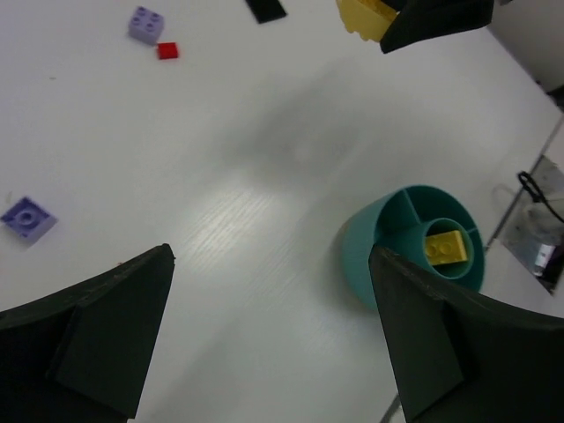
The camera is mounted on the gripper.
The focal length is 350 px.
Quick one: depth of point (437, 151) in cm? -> Looking through the camera, point (437, 151) is about 52.5 centimetres away.
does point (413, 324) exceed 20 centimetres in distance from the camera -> no
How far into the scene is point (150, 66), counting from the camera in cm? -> Measured from the camera, point (150, 66) is 41.5 centimetres away.
